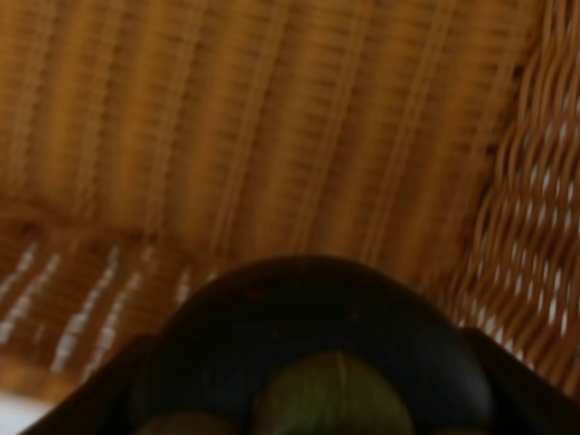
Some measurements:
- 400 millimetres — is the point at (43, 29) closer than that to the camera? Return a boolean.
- True
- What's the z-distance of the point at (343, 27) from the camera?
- 200 millimetres
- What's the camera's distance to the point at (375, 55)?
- 201 millimetres
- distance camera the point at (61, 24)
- 194 millimetres
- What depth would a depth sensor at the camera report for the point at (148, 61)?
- 197 millimetres
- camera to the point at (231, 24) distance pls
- 198 millimetres
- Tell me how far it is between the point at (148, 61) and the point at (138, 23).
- 14 millimetres
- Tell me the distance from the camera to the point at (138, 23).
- 197 millimetres
